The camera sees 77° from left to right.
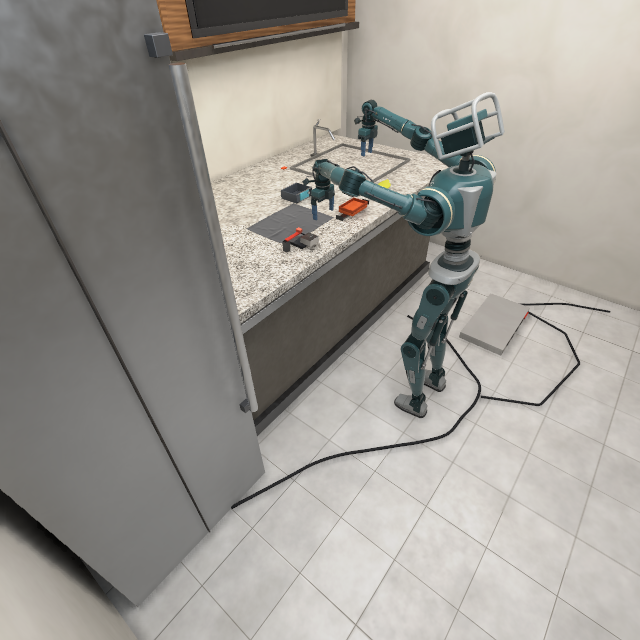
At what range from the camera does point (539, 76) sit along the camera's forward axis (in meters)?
2.637

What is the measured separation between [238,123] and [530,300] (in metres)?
2.536

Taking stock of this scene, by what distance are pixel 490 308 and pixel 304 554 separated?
212.9 centimetres

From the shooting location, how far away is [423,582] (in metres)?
1.716

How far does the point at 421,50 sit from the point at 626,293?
94.08 inches

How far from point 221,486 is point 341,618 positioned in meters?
0.731

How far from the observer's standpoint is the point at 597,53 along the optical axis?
2403mm

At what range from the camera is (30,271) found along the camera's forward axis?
0.846 metres

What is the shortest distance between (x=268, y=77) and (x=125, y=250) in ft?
7.532

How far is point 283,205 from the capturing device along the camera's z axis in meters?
2.412

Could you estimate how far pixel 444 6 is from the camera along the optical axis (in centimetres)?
276.4

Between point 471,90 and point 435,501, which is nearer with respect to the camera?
point 435,501

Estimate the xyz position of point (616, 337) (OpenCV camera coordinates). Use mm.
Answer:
(2082, 123, 2803)

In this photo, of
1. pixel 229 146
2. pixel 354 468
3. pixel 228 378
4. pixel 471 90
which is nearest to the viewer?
pixel 228 378

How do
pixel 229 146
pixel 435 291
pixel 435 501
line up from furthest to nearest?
1. pixel 229 146
2. pixel 435 501
3. pixel 435 291

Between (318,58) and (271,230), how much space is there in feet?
5.692

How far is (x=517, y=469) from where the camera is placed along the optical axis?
82.23 inches

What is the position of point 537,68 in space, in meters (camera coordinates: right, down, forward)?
(1.429, -1.652, 2.622)

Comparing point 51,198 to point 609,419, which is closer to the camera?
point 51,198

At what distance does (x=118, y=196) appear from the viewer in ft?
3.044

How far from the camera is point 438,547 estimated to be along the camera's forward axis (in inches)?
71.56

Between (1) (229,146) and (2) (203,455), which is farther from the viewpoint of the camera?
(1) (229,146)

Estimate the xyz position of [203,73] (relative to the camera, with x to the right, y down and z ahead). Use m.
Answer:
(-0.690, -1.459, 2.363)
